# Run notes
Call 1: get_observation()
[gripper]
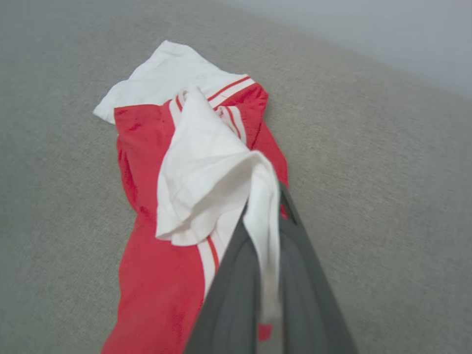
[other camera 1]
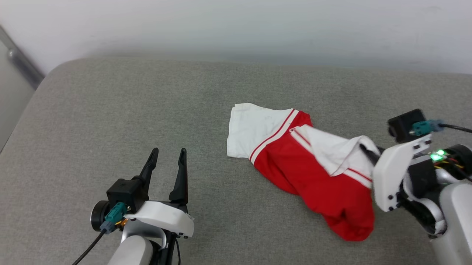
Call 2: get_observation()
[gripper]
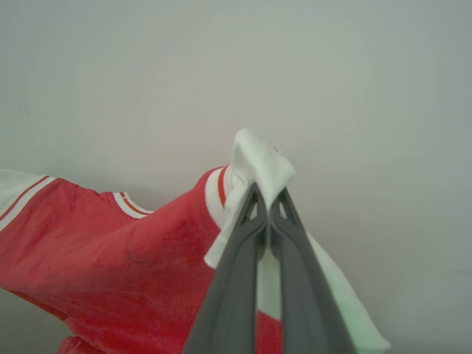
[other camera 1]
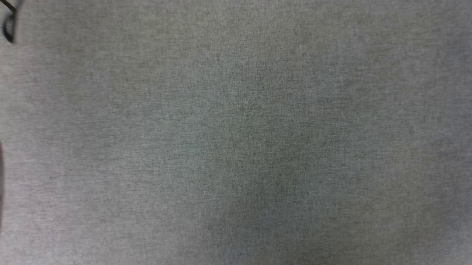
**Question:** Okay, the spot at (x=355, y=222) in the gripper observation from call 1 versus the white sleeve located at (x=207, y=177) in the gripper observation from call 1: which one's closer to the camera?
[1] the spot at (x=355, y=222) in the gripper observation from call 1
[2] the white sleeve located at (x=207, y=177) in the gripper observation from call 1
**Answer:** [2]

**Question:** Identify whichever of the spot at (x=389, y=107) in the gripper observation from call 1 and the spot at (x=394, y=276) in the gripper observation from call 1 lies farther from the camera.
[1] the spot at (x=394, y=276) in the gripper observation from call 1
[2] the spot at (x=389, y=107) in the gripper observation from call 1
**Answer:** [2]

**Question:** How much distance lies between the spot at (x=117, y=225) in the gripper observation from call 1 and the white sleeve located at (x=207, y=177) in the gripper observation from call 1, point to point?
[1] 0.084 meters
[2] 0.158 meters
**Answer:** [2]

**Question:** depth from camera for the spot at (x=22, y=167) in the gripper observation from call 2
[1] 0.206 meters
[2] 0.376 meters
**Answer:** [2]

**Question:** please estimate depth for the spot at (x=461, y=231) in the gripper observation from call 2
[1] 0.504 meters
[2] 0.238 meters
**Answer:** [2]

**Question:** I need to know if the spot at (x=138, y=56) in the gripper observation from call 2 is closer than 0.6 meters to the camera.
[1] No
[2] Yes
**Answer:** [2]

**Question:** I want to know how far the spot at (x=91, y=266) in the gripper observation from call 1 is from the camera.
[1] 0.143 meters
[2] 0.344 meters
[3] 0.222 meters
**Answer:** [3]

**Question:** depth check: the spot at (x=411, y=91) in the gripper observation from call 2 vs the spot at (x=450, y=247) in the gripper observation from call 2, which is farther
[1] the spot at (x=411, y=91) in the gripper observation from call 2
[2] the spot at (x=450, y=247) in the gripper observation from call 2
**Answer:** [2]

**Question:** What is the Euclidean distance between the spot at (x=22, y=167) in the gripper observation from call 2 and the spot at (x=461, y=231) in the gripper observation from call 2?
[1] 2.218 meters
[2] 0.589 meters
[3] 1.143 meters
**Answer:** [2]

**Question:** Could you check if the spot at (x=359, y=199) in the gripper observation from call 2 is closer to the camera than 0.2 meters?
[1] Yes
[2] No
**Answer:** [2]

